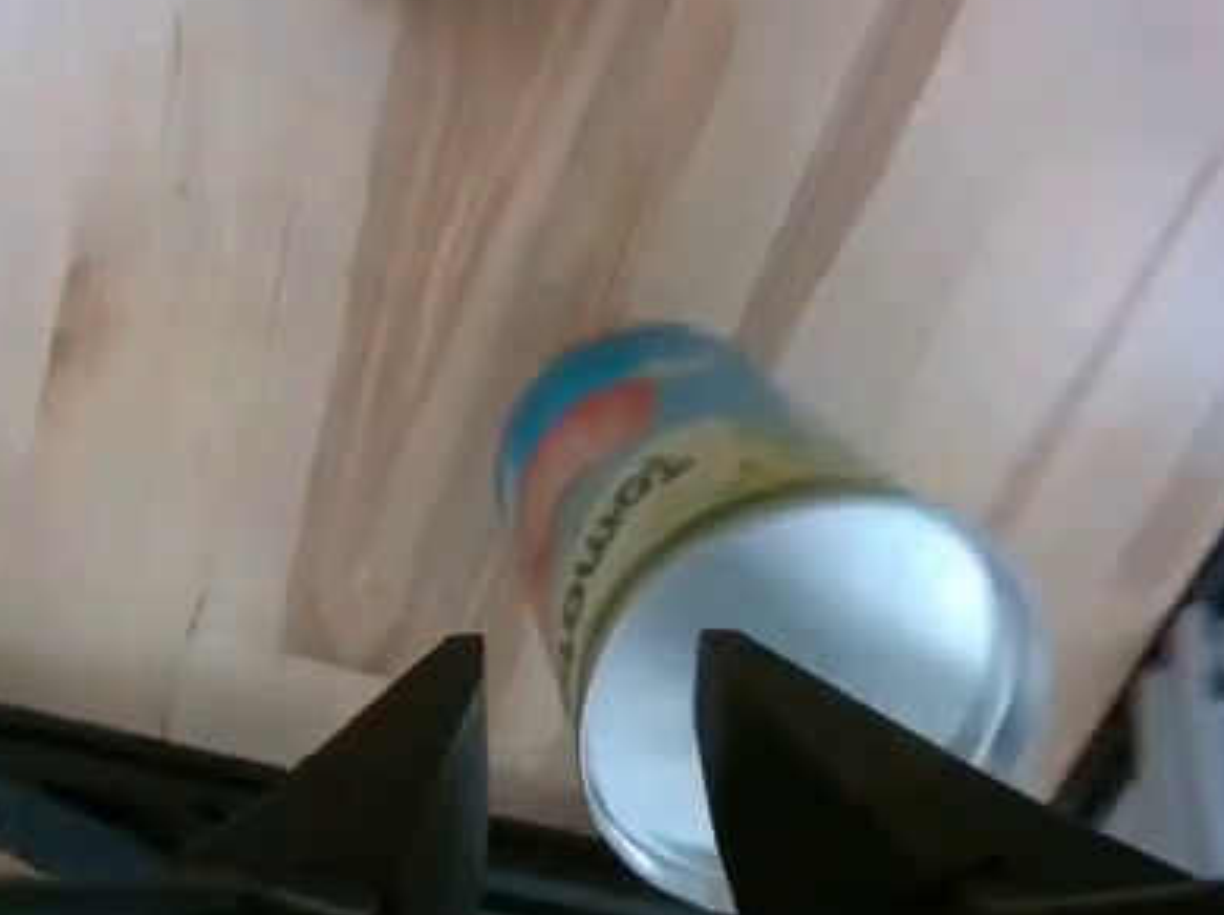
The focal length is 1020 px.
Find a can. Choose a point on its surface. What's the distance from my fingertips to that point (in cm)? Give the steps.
Where the fingertips would meet: pixel (592, 679), depth: about 11.0 cm
Can: pixel (700, 517), depth: about 14.1 cm
Ahead = object depth - fingertip depth = 14.1 - 11.0 = 3.1 cm
Right of the fingertips: about 1.8 cm
Down from the fingertips: about -1.7 cm
Total distance = sqrt(ahead^2 + right^2 + down^2) = sqrt(3.1^2 + 1.8^2 + (-1.7)^2) = 4.0 cm
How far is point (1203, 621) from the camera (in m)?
0.263
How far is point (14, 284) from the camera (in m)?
0.202
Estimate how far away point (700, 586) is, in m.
0.139
